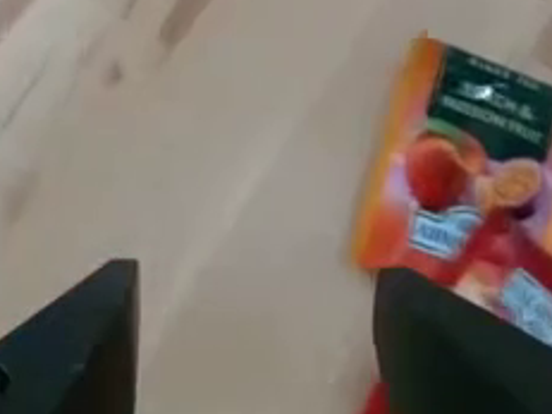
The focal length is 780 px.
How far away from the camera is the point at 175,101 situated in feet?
0.761

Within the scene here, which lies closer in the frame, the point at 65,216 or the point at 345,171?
the point at 65,216

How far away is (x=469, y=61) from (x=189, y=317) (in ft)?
0.388

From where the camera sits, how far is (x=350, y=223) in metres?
0.239

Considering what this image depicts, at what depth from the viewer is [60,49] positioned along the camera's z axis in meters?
0.226

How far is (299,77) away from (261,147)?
26 millimetres

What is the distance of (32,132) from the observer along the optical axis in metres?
0.221

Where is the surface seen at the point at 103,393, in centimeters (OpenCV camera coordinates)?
(-1.8, 1.9, 7.9)

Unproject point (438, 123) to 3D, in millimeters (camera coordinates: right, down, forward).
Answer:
(50, -26, 244)

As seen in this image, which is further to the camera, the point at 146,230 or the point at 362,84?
the point at 362,84

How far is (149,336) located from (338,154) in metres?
0.079

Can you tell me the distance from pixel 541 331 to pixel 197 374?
4.04 inches

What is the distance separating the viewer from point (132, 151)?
227 millimetres

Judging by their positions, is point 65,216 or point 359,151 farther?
point 359,151

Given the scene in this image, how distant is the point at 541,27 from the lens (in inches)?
10.33

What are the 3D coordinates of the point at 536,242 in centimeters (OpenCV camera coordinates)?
(7.9, 1.1, 24.4)

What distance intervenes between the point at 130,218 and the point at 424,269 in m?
0.089

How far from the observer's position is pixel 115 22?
0.231m

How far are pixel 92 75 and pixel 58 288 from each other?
0.209 ft

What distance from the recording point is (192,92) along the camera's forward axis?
233mm

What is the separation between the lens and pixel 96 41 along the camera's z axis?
229 mm
